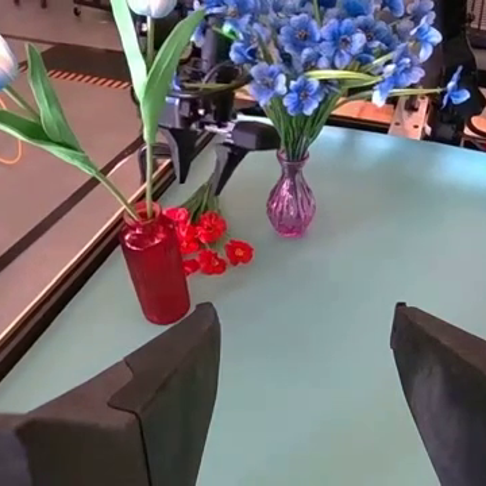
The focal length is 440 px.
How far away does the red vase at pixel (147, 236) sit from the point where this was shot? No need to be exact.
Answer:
39 cm
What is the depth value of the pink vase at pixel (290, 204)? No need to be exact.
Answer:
52 cm
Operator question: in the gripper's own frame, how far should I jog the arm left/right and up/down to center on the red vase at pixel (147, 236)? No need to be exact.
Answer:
Left: 12 cm, down: 7 cm
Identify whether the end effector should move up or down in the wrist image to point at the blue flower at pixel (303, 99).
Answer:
Up
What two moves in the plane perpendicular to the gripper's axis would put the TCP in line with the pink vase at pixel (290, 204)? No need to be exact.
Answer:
Right: 1 cm, down: 8 cm
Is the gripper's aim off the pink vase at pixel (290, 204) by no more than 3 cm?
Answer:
Nope
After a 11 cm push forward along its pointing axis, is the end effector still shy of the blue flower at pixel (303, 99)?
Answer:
Yep
